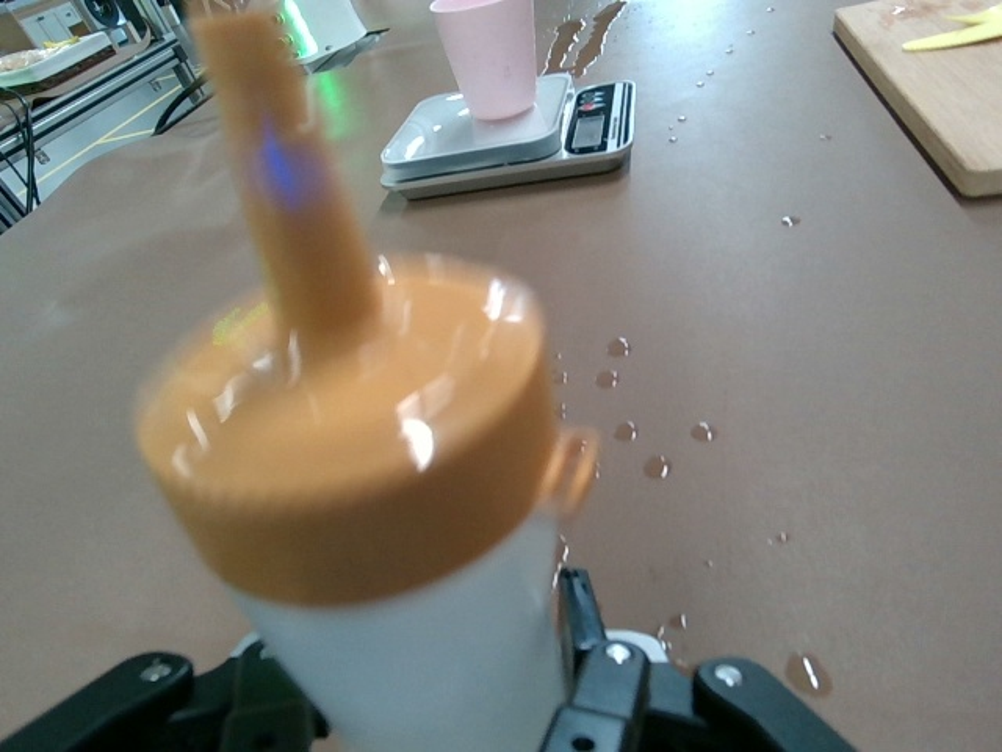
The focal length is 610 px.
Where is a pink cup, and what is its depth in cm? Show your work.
Position in the image: (489, 35)
Edges: (448, 60), (534, 58)
Size in pixels = sqrt((534 - 448)**2 + (60 - 58)**2) = 86 px
Physical size ~ 6.6 cm
Distance = focal length * physical size / size in pixels = 610 * 6.6 / 86 = 46.8 cm
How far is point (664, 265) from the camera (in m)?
0.355
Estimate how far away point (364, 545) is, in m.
0.075
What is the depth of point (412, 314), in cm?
8.6
